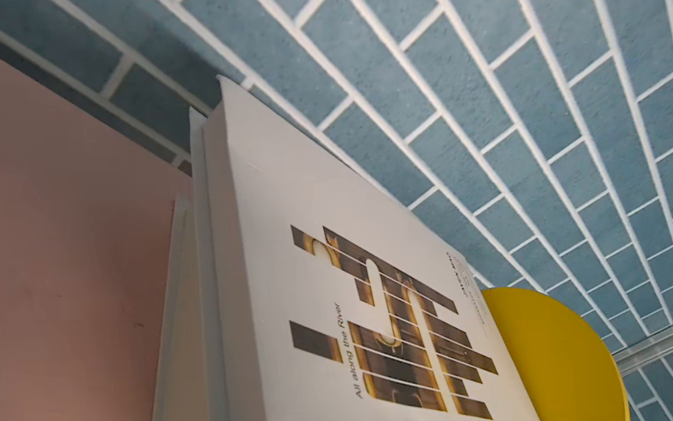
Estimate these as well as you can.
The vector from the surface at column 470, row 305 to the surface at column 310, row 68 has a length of 21 cm.
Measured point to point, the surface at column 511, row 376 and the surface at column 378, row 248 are 16 cm apart.
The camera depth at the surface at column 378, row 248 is 25 cm.
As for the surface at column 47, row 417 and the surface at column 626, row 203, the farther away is the surface at column 626, row 203.
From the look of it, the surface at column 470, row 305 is 33 cm from the camera.
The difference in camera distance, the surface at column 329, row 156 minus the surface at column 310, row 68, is -4 cm.
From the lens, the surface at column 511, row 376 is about 31 cm away.
